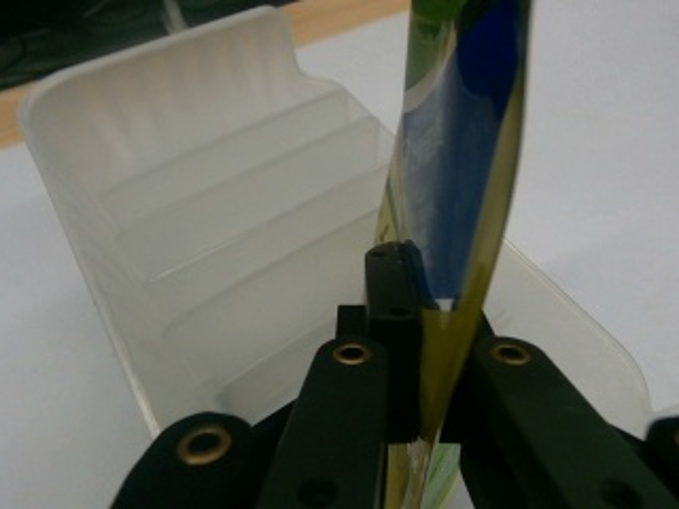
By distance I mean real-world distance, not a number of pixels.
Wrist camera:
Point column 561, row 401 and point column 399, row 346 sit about 3 cm from each other.
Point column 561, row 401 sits 6 cm from the camera.
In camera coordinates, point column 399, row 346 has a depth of 8 cm.
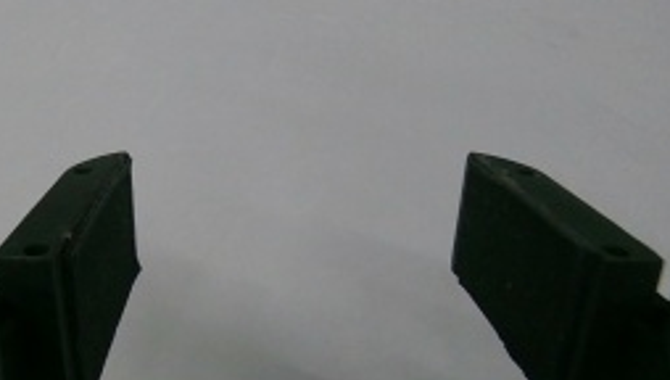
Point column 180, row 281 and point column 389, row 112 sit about 10 cm from each other.
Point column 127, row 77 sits 22 cm from the camera.
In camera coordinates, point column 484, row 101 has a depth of 23 cm.
